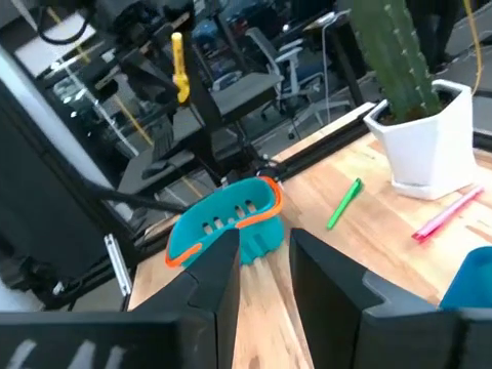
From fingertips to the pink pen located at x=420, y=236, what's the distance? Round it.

43 centimetres

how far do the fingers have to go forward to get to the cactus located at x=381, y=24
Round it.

38 centimetres

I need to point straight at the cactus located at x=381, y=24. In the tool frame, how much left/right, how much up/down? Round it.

Right by 18 centimetres, then up by 10 centimetres

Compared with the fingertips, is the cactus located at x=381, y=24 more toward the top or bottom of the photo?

Top

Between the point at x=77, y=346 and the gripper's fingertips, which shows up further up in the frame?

The gripper's fingertips

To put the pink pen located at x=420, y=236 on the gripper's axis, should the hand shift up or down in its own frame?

Down

